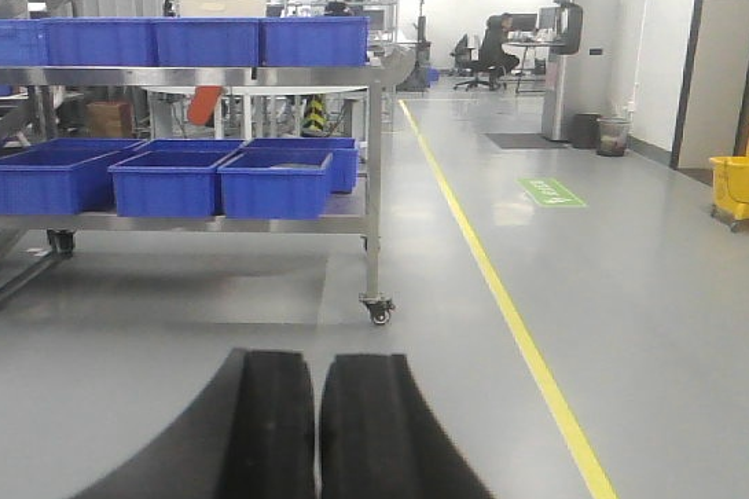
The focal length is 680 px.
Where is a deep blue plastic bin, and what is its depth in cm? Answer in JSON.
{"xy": [292, 41], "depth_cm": 216.3}
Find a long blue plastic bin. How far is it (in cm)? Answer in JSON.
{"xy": [264, 183], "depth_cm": 214.5}
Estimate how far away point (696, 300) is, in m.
2.497
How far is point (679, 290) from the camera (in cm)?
258.5
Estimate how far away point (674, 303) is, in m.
2.472
